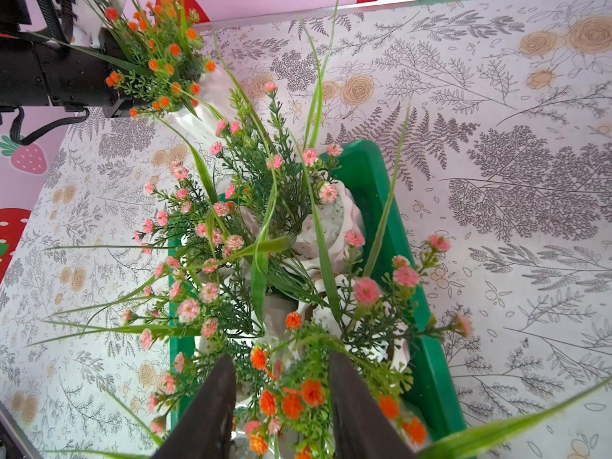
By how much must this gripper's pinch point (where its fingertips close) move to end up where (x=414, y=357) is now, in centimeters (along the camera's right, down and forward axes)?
(9.5, 4.6, 12.2)

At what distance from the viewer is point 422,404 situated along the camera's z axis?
22.6 centimetres

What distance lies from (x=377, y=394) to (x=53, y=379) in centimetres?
53.6

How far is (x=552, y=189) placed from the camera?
0.825 feet

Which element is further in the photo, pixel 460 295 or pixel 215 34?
pixel 215 34

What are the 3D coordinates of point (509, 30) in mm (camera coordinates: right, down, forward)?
(215, -198, 294)

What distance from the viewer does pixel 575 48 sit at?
272 mm

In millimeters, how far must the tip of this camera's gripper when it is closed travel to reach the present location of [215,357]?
69

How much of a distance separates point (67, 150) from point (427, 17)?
0.705 metres

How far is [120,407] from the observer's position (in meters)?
0.330

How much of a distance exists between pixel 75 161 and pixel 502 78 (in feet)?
2.358

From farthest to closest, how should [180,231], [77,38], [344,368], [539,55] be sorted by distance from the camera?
[539,55] > [77,38] > [180,231] > [344,368]

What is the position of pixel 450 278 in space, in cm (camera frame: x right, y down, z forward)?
(13.4, 4.2, 25.7)

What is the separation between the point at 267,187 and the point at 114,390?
0.372m

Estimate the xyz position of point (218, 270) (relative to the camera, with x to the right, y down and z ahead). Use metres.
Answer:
(-0.054, 0.023, 0.152)

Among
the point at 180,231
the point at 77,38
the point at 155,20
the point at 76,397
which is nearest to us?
the point at 180,231

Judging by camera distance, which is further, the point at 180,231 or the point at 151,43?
the point at 151,43

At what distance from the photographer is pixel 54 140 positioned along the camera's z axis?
560 millimetres

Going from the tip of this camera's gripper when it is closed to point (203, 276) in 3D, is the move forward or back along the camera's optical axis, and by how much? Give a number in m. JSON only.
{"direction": "forward", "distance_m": 0.054}

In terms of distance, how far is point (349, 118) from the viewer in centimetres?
32.7

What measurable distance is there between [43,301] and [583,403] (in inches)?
28.48

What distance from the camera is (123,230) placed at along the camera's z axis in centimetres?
40.6

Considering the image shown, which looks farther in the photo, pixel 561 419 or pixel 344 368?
pixel 561 419

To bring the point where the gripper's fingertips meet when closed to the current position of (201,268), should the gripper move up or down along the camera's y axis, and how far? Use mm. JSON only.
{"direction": "up", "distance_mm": 28}

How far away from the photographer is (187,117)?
0.285m

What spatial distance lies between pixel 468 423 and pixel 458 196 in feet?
0.609

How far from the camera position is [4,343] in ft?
1.432
